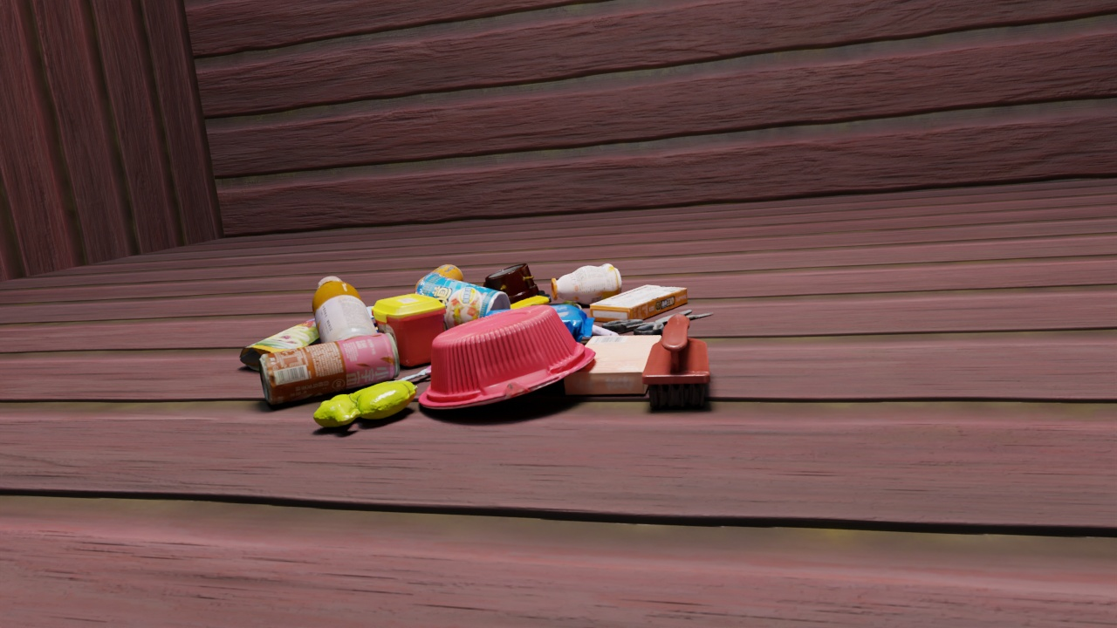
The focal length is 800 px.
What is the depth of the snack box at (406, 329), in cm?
101.9
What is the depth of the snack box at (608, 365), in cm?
88.0
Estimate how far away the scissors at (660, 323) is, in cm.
109.3
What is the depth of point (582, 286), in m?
1.245
